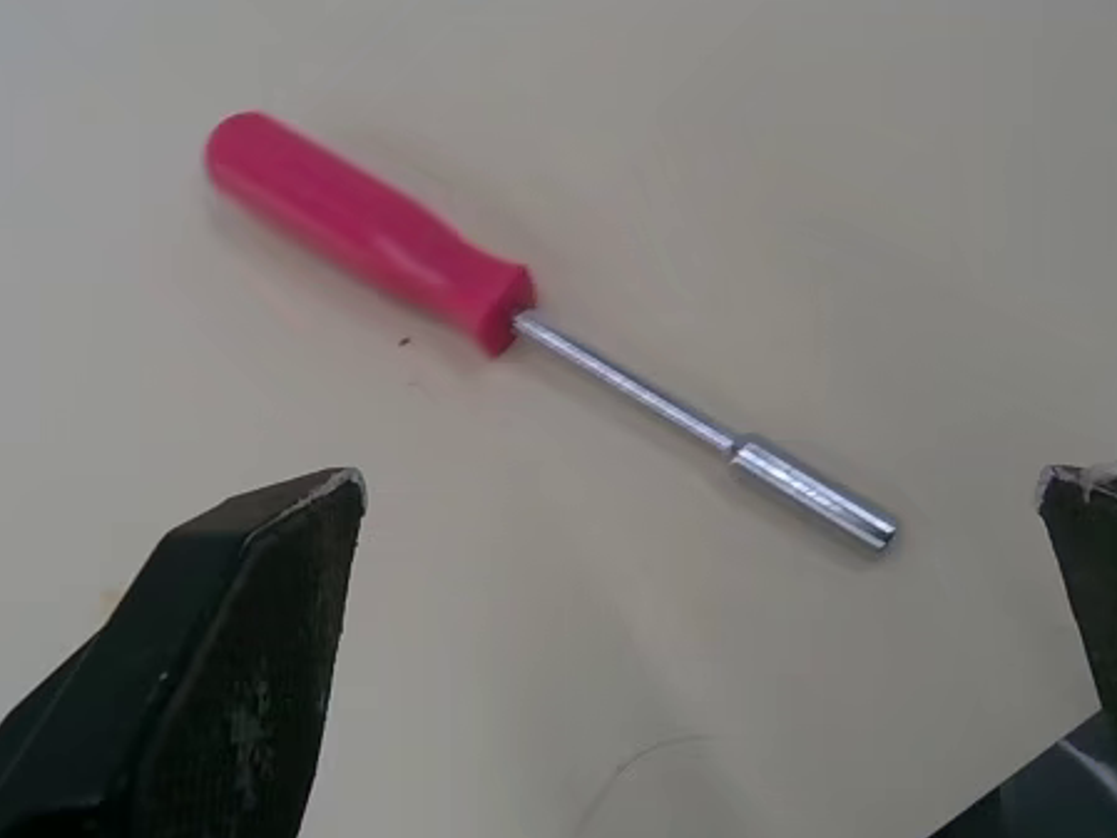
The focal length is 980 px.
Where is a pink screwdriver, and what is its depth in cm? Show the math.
Pixel: (354, 217)
Edges: (212, 133), (888, 539)
Size in the image = sqrt((888 - 212)^2 + (539 - 133)^2) = 789 px
Actual size ≈ 17.0 cm
Distance from the camera = focal length * actual size / size in the image = 980 * 17.0 / 789 = 21.1 cm
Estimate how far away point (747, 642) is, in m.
0.19
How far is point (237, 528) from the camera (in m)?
0.07
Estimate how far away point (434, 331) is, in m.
0.22
